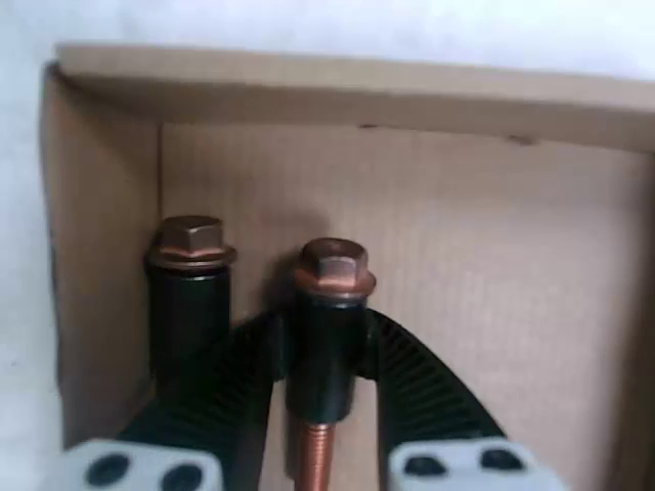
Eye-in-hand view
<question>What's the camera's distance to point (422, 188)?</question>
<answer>Approximately 12.6 cm.</answer>
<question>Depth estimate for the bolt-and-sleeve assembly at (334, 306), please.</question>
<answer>The bolt-and-sleeve assembly at (334, 306) sits about 11.2 cm away.</answer>
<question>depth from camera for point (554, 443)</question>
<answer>Maybe 14.5 cm.</answer>
